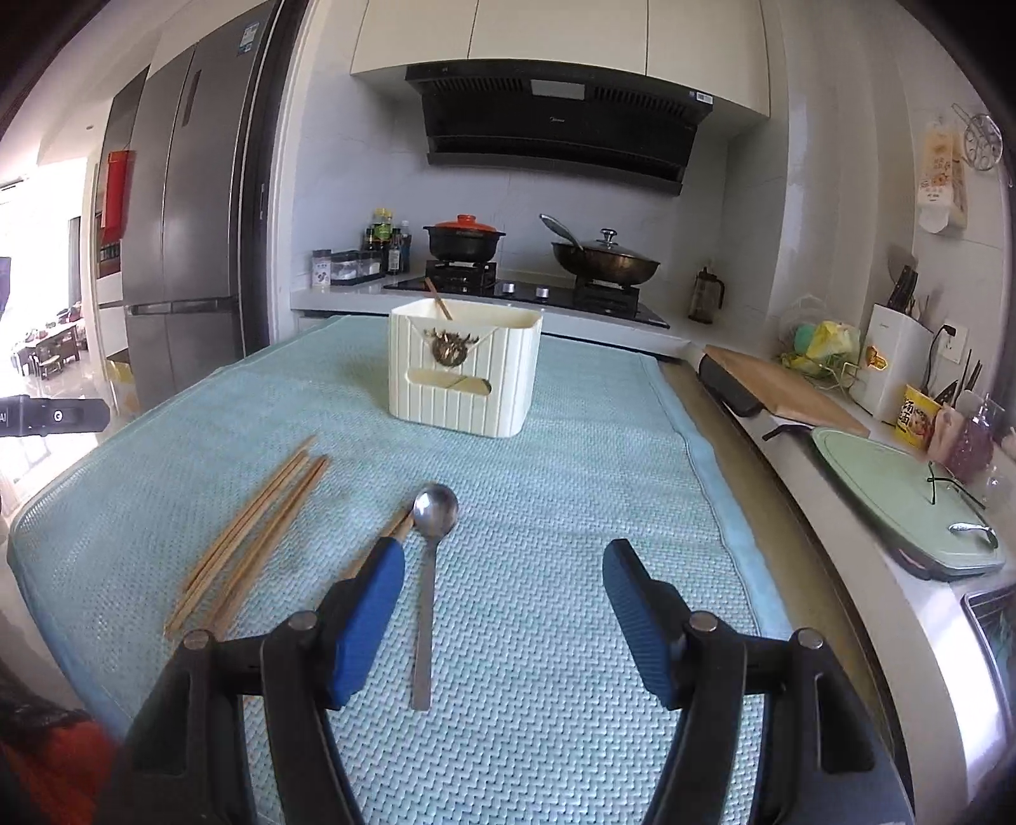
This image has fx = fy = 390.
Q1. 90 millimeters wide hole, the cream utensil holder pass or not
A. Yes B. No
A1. B. No

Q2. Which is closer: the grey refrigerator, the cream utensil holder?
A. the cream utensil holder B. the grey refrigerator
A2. A. the cream utensil holder

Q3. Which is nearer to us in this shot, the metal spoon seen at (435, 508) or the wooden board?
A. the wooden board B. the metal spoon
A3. B. the metal spoon

